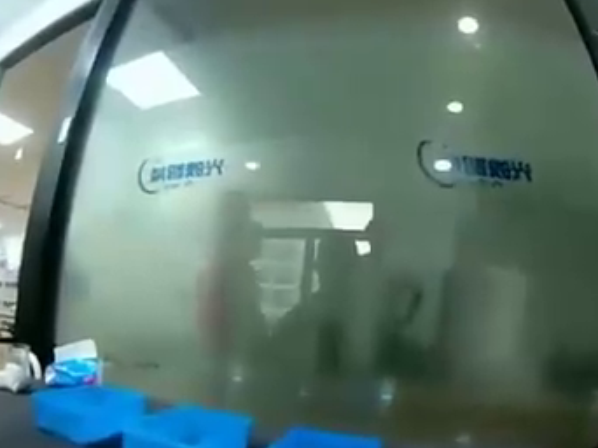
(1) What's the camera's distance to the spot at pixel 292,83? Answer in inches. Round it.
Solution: 33 in
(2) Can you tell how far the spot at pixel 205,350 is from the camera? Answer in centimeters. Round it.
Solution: 70 cm
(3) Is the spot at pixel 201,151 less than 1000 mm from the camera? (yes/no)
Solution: yes
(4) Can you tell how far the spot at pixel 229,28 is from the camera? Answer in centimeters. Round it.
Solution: 94 cm
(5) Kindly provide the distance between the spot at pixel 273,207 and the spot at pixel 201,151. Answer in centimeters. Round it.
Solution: 24 cm
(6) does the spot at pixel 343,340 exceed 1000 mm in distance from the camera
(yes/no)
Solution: no
